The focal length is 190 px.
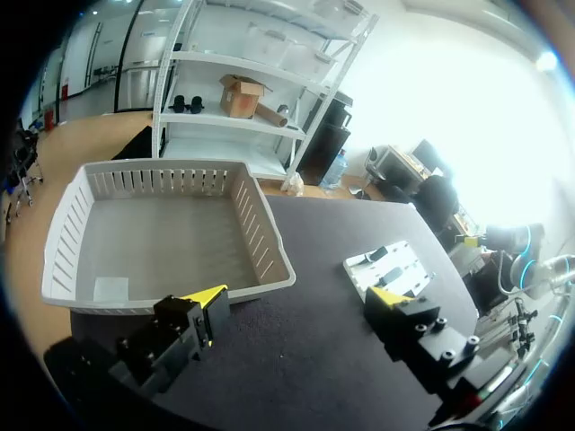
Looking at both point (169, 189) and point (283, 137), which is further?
point (283, 137)

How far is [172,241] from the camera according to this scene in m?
0.249

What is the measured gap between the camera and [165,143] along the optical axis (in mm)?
1308

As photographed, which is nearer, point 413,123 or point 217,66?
point 217,66

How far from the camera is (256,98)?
3.467 ft

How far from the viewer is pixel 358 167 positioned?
2559 millimetres

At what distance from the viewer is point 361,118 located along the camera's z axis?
74.87 inches

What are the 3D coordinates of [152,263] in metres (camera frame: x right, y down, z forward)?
(-0.206, 0.063, 0.208)

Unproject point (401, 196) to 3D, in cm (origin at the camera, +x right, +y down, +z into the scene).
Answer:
(110.5, -24.6, 176.2)

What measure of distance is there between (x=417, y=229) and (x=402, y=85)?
6.891 feet

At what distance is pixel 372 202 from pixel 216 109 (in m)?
1.224

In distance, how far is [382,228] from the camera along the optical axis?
53.3cm

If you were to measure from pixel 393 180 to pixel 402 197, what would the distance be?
1.021 meters

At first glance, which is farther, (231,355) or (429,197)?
(429,197)

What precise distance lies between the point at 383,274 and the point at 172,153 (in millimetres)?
1634

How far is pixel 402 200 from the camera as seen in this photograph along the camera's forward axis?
1736 mm

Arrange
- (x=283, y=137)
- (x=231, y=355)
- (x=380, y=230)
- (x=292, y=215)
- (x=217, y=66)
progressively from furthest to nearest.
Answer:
(x=283, y=137) > (x=217, y=66) > (x=380, y=230) > (x=292, y=215) > (x=231, y=355)

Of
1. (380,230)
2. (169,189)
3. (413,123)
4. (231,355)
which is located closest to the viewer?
(231,355)

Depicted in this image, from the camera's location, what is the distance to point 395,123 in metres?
2.080

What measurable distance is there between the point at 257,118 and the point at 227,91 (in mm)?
315

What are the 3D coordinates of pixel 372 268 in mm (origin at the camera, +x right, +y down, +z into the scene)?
(167, 106, 380)

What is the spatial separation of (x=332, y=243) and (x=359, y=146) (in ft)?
7.373

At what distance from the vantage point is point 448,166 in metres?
1.911
